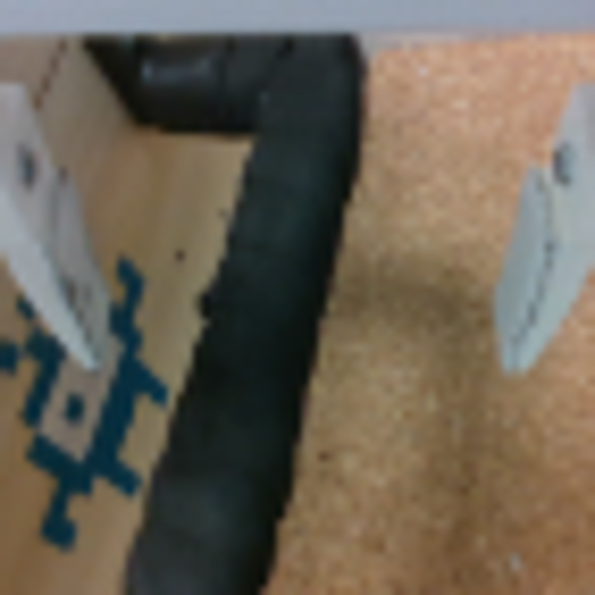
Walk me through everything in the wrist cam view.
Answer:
Two pale gripper fingers come in from the left and right, open and with nothing between their tips. A thick black band runs down the view, with a pale wood-like surface on its left and a speckled tan, cork-like surface on its right. A dark blue blocky pattern is on the wood-like surface, partly behind the left finger.
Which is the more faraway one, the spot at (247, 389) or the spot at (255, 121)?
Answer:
The spot at (255, 121)
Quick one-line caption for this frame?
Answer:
An open gripper over a thick black strip that separates a pale wood-like surface from a speckled tan one.
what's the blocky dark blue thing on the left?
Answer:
It looks like a printed pixel-style pattern, a bit like a fiducial tag.
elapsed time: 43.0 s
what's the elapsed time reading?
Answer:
43.0 s
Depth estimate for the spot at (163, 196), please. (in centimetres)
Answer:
29.2 centimeters
